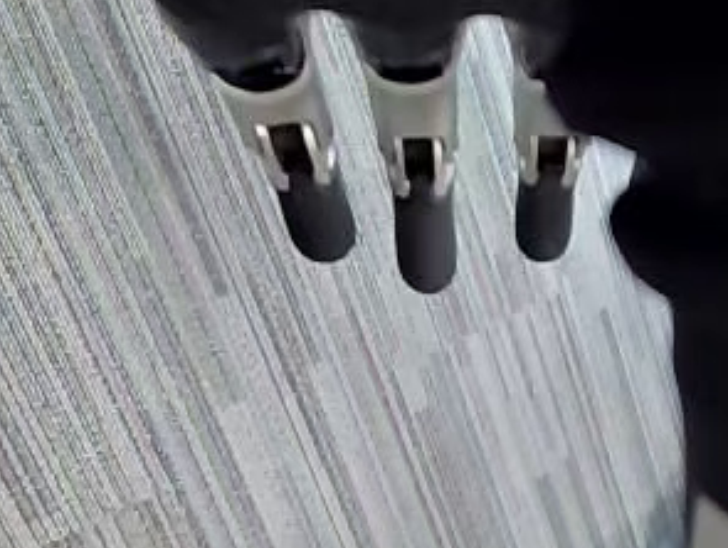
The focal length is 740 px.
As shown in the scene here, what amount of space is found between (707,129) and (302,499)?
0.768 meters

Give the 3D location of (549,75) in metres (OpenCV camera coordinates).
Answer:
(0.016, -0.017, 0.065)

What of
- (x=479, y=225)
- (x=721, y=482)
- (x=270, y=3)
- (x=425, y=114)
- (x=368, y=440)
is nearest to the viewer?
(x=721, y=482)

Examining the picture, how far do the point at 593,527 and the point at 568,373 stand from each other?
251mm

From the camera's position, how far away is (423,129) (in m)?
0.144

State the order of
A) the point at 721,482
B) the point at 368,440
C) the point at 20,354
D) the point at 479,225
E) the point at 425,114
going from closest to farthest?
the point at 721,482
the point at 425,114
the point at 20,354
the point at 368,440
the point at 479,225

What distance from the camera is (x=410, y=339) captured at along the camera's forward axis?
91.5 cm

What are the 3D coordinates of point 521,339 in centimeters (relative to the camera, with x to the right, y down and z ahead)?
(22.9, 9.4, 106.3)

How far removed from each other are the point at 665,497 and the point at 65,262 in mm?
1077

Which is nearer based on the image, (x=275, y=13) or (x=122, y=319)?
(x=275, y=13)

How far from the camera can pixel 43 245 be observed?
0.663 meters

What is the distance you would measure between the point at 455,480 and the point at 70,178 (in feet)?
1.761

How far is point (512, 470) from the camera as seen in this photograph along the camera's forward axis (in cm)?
99.9

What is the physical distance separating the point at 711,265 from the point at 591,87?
0.054 feet

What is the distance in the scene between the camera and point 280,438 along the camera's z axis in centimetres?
76.9

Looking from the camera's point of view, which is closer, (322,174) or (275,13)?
(275,13)

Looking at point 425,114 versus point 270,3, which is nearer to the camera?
point 270,3

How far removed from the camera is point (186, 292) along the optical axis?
2.407 ft

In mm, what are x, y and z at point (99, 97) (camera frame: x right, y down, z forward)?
(-218, -145, 718)

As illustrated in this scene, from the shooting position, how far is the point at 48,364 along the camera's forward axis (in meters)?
0.648

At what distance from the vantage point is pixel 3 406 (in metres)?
0.623

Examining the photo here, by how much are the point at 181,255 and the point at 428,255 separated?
582 millimetres

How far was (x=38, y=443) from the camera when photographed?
2.076 feet
